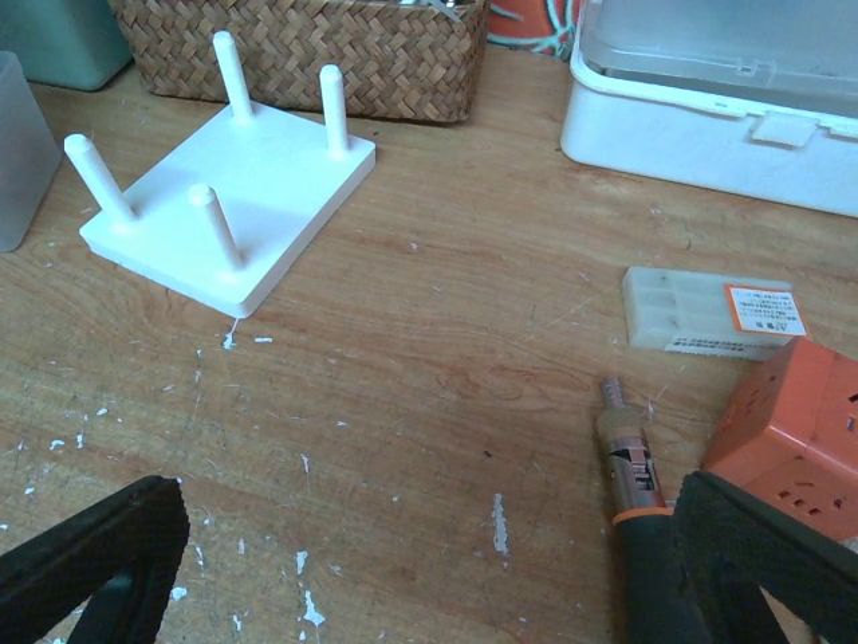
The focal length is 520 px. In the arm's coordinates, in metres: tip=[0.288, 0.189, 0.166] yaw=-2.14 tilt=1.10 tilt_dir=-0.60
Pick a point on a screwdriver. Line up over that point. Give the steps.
Screwdriver: at (662, 613)
Spot straight below the gripper: (412, 610)
Error right in the image ≈ 0.096 m
Error up in the image ≈ -0.004 m
Image right, in the arm's axes = (cos(yaw), sin(yaw)) = (cos(-2.14), sin(-2.14)) = (-0.539, -0.842)
Image up, in the arm's axes = (-sin(yaw), cos(yaw)) = (0.842, -0.539)
Move = error right · image right + error up · image up = 0.096 · (-0.539, -0.842) + (-0.004) · (0.842, -0.539) = (-0.055, -0.079) m
Target = tip + move = (0.288, 0.189) + (-0.055, -0.079) = (0.233, 0.110) m
Length of the move = √((-0.055)² + (-0.079)²) = 0.096 m
Lined up before moving (within 0.02 m)? 0.096 ≥ 0.02, so no
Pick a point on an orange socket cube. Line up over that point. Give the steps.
Orange socket cube: at (784, 443)
Spot straight below the gripper: (412, 610)
Error right in the image ≈ 0.149 m
Error up in the image ≈ 0.054 m
Image right, in the arm's axes = (cos(yaw), sin(yaw)) = (cos(-2.14), sin(-2.14)) = (-0.539, -0.842)
Image up, in the arm's axes = (-sin(yaw), cos(yaw)) = (0.842, -0.539)
Move = error right · image right + error up · image up = 0.149 · (-0.539, -0.842) + 0.054 · (0.842, -0.539) = (-0.035, -0.155) m
Target = tip + move = (0.288, 0.189) + (-0.035, -0.155) = (0.253, 0.034) m
Length of the move = √((-0.035)² + (-0.155)²) = 0.159 m
Lined up before moving (within 0.02 m)? 0.159 ≥ 0.02, so no
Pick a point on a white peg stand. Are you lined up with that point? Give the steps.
White peg stand: at (219, 220)
Spot straight below the gripper: (412, 610)
Error right in the image ≈ -0.103 m
Error up in the image ≈ 0.165 m
Image right, in the arm's axes = (cos(yaw), sin(yaw)) = (cos(-2.14), sin(-2.14)) = (-0.539, -0.842)
Image up, in the arm's axes = (-sin(yaw), cos(yaw)) = (0.842, -0.539)
Move = error right · image right + error up · image up = -0.103 · (-0.539, -0.842) + 0.165 · (0.842, -0.539) = (0.194, -0.002) m
Target = tip + move = (0.288, 0.189) + (0.194, -0.002) = (0.482, 0.187) m
Length of the move = √(0.194² + (-0.002)²) = 0.194 m
Lined up (within 0.02 m)? 0.194 ≥ 0.02, so no
